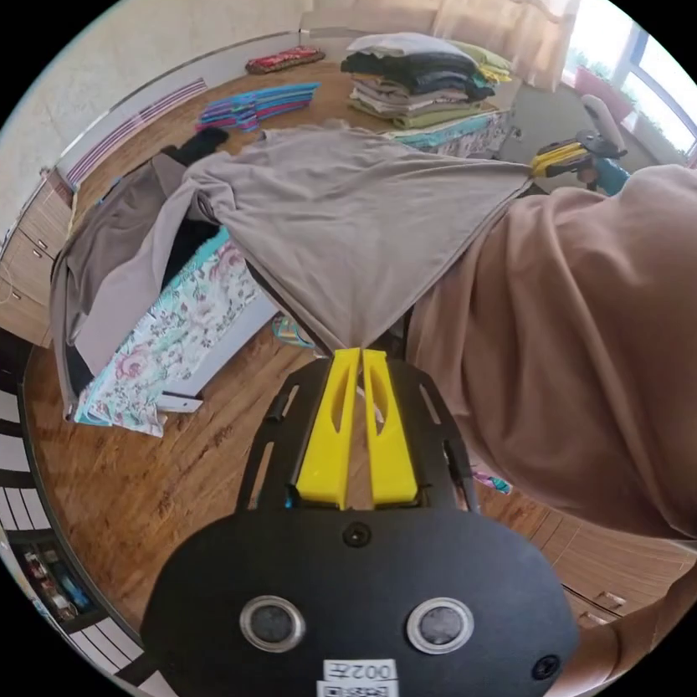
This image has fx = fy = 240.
Euclidean distance pixel (227, 203) to pixel (202, 297) (centimetres): 22
farther from viewpoint pixel (307, 386) vs pixel (202, 291): pixel (202, 291)
camera-nearest of pixel (546, 252) and pixel (472, 351): pixel (546, 252)
depth to pixel (397, 547) (centimetres): 4
depth reading for pixel (202, 297) (centimetres): 49
pixel (227, 203) z-depth (centimetres): 37
